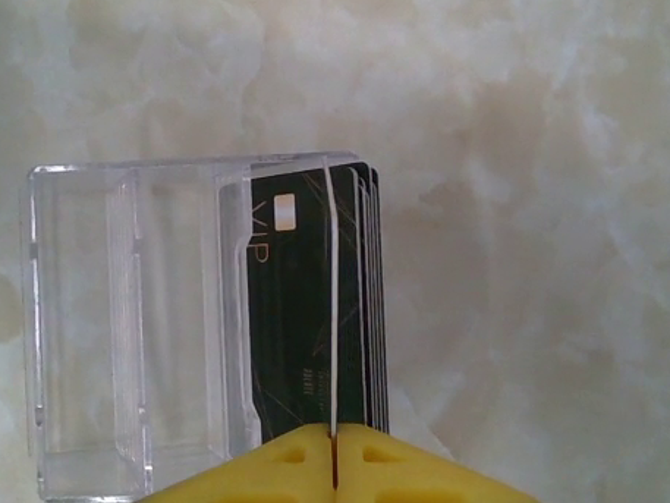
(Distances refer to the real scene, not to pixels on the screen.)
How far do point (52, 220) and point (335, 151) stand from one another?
0.112 m

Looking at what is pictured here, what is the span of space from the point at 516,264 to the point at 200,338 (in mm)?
135

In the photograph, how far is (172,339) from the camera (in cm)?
22.3

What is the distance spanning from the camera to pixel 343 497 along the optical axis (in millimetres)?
68

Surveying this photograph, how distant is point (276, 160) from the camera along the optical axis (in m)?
0.228

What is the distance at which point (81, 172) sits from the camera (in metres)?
0.218

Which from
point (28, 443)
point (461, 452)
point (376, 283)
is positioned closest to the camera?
point (376, 283)

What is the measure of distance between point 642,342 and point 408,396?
110 mm

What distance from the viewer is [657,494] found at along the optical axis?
0.847 feet

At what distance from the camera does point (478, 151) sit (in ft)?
0.803

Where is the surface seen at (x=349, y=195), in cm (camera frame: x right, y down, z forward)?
(0.4, -1.6, 16.3)

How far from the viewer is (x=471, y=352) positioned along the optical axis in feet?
0.801

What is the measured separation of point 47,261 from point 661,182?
0.859ft

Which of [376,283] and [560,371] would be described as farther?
[560,371]

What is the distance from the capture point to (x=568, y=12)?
0.252 meters

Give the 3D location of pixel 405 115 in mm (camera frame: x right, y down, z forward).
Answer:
(29, -57, 240)

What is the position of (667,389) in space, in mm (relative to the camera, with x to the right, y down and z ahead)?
(149, 62, 259)

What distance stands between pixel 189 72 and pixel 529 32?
0.479 feet

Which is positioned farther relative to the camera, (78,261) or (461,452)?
(461,452)

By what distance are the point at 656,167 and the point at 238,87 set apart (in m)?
0.187

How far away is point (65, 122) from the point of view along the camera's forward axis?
218 mm

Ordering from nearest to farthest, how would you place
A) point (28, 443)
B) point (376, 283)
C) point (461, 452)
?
point (376, 283), point (28, 443), point (461, 452)

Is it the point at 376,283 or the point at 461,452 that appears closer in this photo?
the point at 376,283
